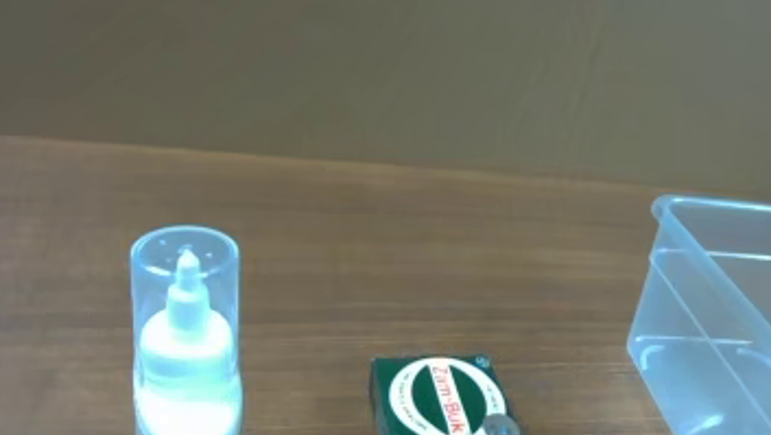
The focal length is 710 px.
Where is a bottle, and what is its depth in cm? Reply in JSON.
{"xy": [186, 261], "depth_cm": 20.3}
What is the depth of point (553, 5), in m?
0.57
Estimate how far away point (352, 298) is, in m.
0.44
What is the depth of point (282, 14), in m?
0.54
